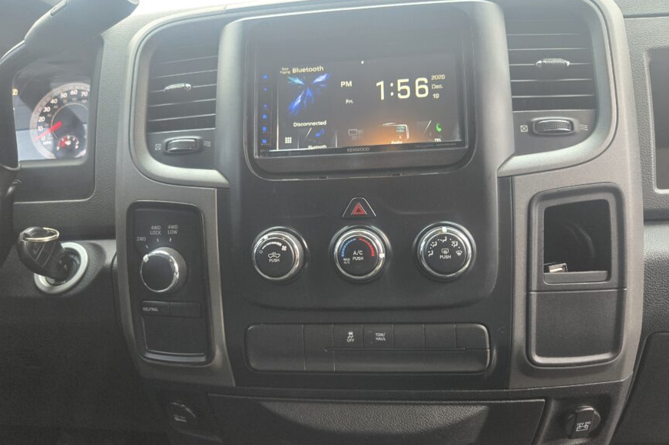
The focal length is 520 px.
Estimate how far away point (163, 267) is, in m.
0.44
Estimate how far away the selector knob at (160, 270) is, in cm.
44.7
